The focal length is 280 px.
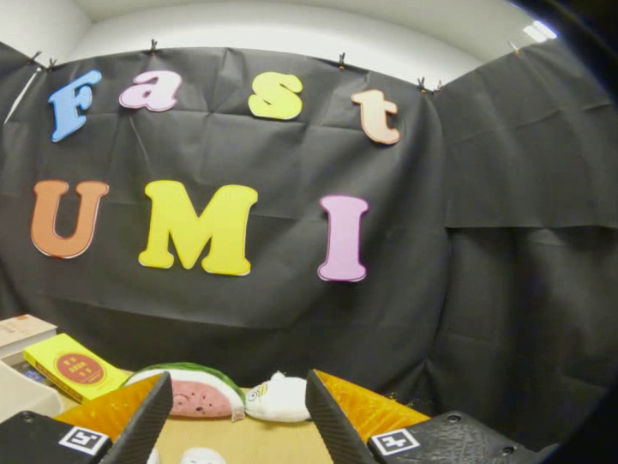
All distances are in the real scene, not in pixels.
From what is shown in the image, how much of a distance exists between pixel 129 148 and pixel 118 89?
0.368 m

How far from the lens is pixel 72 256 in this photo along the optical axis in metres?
0.685

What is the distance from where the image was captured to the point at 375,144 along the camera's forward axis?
0.974m

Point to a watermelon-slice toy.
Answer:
(199, 393)

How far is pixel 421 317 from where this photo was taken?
92.2cm

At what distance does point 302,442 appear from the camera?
0.413 metres

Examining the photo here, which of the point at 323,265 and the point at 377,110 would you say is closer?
the point at 323,265

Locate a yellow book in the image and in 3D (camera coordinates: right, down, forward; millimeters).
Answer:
(76, 367), at (-544, 378, 407)

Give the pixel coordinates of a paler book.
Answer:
[10,335]

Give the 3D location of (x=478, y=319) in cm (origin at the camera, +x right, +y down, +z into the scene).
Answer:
(59.3, 30.7, 75.1)

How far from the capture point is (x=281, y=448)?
387 mm

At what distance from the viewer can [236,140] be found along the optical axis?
857 mm

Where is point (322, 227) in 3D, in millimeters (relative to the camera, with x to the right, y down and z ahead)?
(44, -16, 881)

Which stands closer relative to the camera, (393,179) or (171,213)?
(171,213)

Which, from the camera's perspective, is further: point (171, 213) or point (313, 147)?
point (313, 147)

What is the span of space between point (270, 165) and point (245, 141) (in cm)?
12.8

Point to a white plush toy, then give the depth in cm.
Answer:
(280, 399), 48.9 cm

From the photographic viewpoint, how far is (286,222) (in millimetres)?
863

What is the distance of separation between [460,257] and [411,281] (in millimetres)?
223

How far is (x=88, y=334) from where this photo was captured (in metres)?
0.649

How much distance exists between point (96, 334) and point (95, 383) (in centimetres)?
34.2
